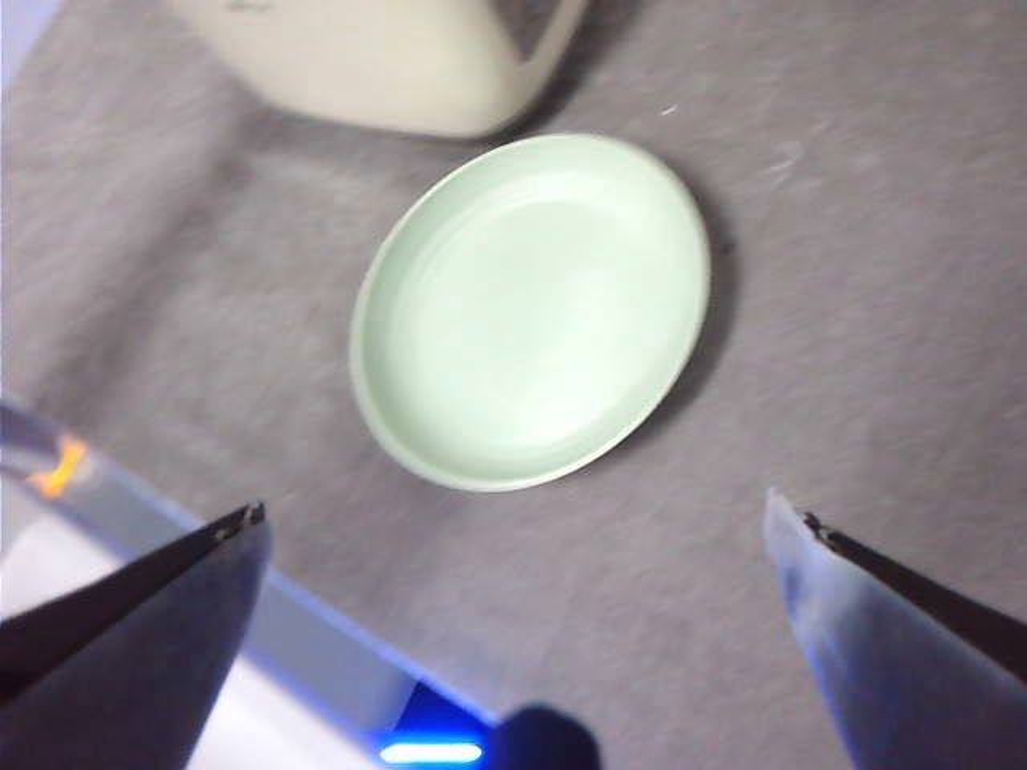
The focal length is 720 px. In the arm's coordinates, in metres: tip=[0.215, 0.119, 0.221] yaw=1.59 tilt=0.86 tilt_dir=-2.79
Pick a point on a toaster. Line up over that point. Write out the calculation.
Toaster: at (387, 64)
Going straight down, the gripper lands at: (696, 633)
Error right in the picture ≈ -0.125 m
Error up in the picture ≈ 0.286 m
Picture right, in the arm's axes = (cos(yaw), sin(yaw)) = (cos(1.59), sin(1.59)) = (-0.019, 1.000)
Picture up, in the arm's axes = (-sin(yaw), cos(yaw)) = (-1.000, -0.019)
Move = error right × picture right + error up × picture up = -0.125 × (-0.019, 1.000) + 0.286 × (-1.000, -0.019) = (-0.284, -0.130) m
New position = tip + move = (0.215, 0.119) + (-0.284, -0.130) = (-0.069, -0.011) m
Distance to move = √((-0.284)² + (-0.130)²) = 0.312 m
Lined up already (within 0.02 m)? 0.312 ≥ 0.02, so no
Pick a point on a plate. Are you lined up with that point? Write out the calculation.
Plate: at (530, 315)
Going straight down, the gripper lands at: (696, 633)
Error right in the picture ≈ -0.072 m
Error up in the picture ≈ 0.165 m
Picture right, in the arm's axes = (cos(yaw), sin(yaw)) = (cos(1.59), sin(1.59)) = (-0.019, 1.000)
Picture up, in the arm's axes = (-sin(yaw), cos(yaw)) = (-1.000, -0.019)
Move = error right × picture right + error up × picture up = -0.072 × (-0.019, 1.000) + 0.165 × (-1.000, -0.019) = (-0.164, -0.075) m
New position = tip + move = (0.215, 0.119) + (-0.164, -0.075) = (0.051, 0.044) m
Distance to move = √((-0.164)² + (-0.075)²) = 0.180 m
Lined up (within 0.02 m)? 0.180 ≥ 0.02, so no
